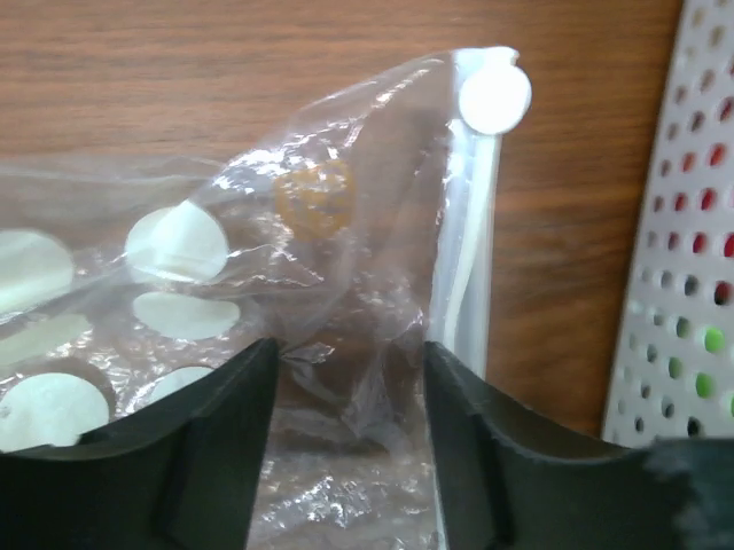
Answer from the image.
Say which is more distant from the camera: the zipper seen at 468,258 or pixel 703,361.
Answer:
zipper seen at 468,258
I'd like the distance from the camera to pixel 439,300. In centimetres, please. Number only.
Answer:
15.1
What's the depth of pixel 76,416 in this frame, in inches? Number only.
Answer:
5.7
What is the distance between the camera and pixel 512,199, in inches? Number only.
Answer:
6.0
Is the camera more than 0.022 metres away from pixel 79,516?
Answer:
Yes
